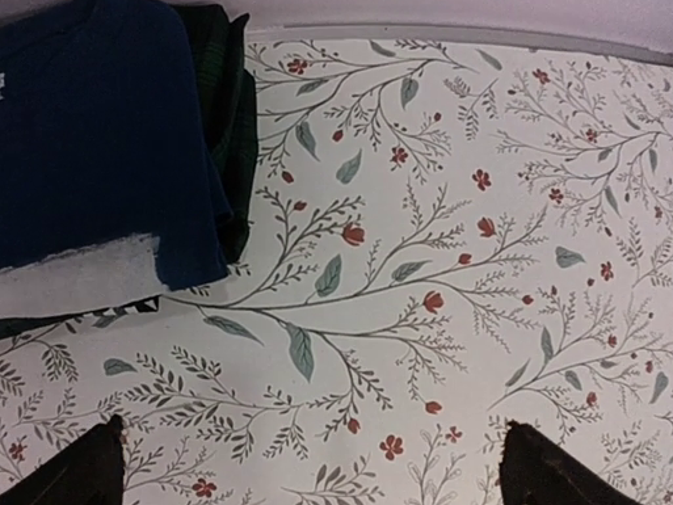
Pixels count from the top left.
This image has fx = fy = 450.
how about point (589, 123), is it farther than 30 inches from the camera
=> no
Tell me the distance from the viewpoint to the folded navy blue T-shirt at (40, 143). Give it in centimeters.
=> Roughly 19.9 centimeters from the viewpoint.
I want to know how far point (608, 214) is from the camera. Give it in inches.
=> About 14.0 inches.
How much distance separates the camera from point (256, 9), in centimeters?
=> Maybe 33.4 centimeters.
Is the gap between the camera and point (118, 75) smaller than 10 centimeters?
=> no
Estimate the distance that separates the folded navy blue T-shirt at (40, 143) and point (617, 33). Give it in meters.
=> Roughly 0.582 meters in a straight line.
